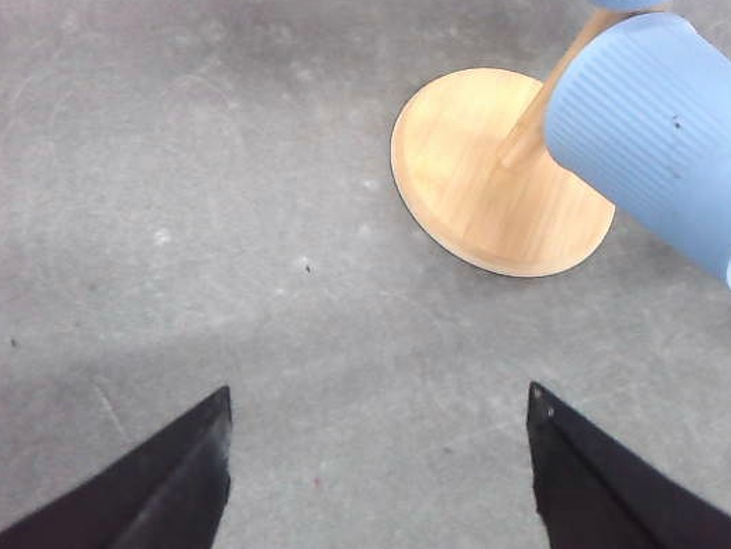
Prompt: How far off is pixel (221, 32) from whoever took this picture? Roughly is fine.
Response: approximately 411 mm

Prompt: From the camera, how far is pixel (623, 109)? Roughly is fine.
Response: approximately 246 mm

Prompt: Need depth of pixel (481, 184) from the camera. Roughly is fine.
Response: approximately 388 mm

